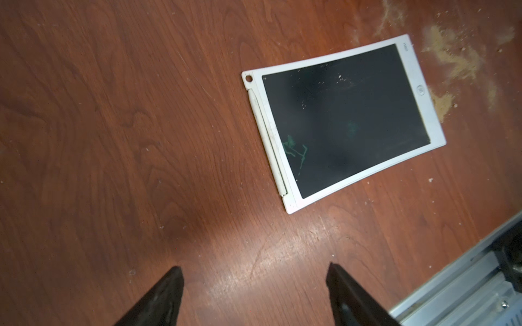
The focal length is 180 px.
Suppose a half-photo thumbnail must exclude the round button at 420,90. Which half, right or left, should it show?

left

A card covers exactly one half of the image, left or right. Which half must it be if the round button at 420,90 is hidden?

right

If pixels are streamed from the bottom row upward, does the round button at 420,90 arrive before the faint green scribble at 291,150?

no

